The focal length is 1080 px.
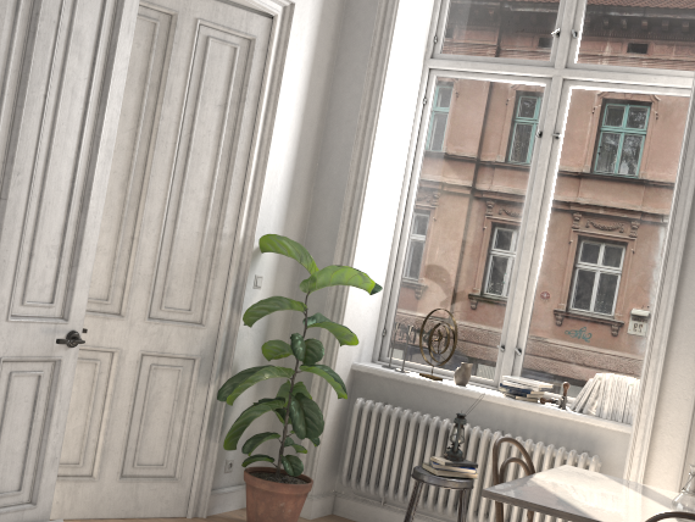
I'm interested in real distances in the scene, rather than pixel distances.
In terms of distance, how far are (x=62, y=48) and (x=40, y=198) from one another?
0.66 metres

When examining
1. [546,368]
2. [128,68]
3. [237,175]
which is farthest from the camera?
[546,368]

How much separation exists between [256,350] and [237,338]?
314mm

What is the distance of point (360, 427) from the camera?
21.1 feet

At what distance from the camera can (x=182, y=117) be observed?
5.71m

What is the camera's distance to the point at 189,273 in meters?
5.86

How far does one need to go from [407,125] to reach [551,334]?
1.59 m

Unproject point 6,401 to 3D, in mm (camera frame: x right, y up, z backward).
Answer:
(-1482, -613, -4719)

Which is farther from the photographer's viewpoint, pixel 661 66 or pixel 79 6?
pixel 661 66

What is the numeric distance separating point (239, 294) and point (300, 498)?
46.1 inches

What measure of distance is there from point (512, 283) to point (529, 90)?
1173mm

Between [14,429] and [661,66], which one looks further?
[661,66]

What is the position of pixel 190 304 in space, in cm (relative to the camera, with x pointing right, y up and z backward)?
(-85, -24, -589)

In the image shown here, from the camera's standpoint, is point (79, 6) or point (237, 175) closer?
point (79, 6)

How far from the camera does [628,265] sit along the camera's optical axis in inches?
243

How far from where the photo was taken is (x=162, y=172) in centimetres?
568

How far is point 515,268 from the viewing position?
6.48m

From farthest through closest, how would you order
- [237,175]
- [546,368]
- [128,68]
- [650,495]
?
[546,368] > [237,175] > [128,68] > [650,495]

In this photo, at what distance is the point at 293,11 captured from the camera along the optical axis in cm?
604

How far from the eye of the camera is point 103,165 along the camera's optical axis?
16.4 feet

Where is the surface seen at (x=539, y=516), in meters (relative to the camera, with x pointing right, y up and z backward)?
(1.05, -1.40, -5.89)

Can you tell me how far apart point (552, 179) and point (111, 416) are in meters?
2.87

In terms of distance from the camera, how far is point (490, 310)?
6549 mm
